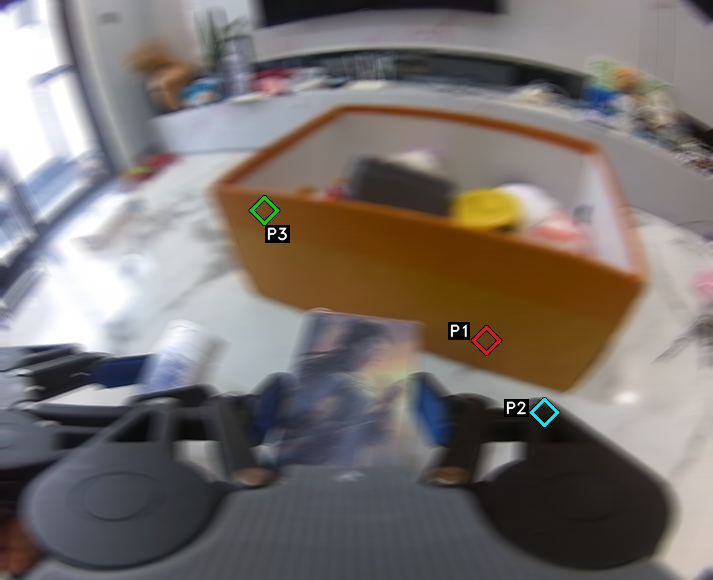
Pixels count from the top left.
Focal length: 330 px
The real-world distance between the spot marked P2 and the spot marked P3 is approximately 8 inches.
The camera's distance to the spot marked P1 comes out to 8 inches.
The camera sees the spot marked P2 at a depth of 3 inches.
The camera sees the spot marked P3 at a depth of 8 inches.
